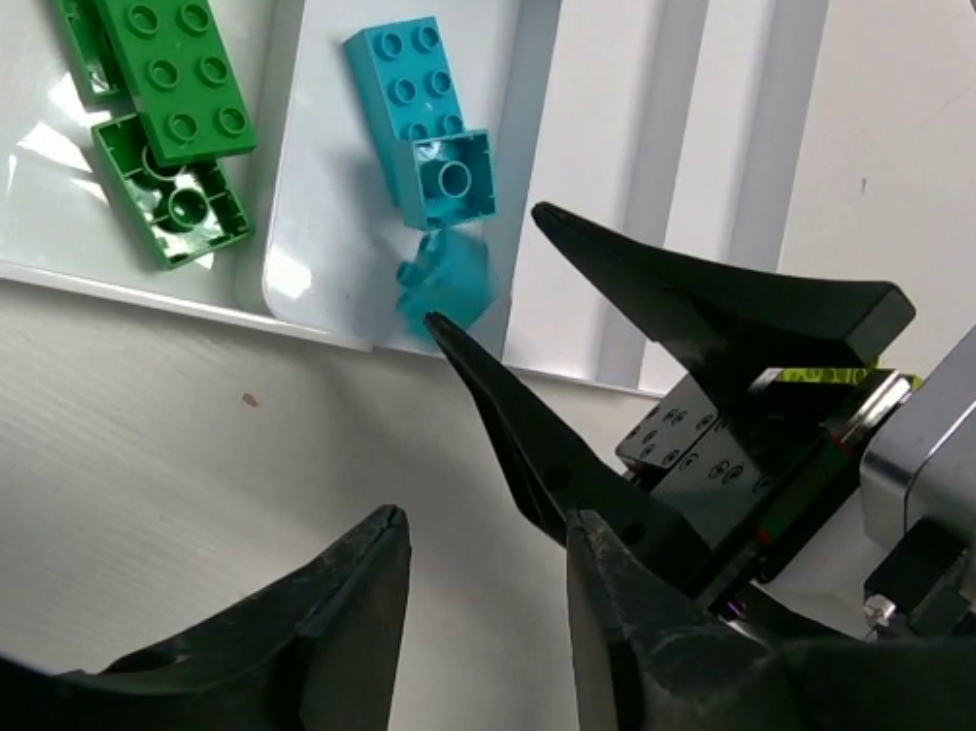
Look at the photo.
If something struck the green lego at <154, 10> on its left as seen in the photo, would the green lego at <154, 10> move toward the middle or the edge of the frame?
the middle

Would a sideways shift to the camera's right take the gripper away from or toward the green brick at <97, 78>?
away from

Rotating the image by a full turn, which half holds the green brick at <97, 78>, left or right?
left

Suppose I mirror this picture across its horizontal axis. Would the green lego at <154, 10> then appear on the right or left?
left

